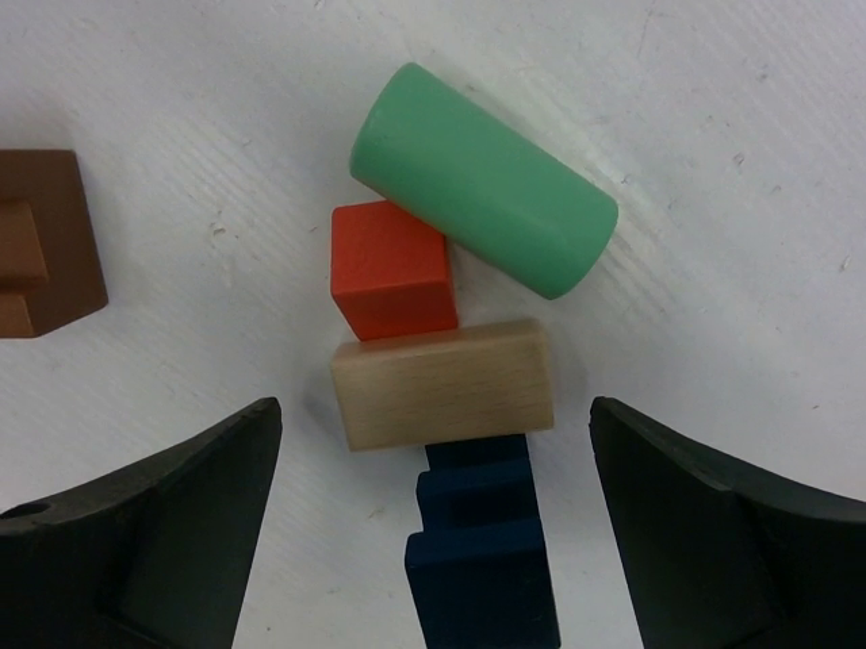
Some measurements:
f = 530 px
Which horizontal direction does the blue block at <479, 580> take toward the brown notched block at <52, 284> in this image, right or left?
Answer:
Left
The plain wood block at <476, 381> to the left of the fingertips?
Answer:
No
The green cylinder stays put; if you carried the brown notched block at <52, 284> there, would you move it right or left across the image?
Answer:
Right
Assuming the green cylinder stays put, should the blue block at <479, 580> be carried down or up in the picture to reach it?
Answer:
Up
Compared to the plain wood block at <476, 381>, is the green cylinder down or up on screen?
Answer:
Up
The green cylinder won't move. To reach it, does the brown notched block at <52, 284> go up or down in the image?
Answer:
Up
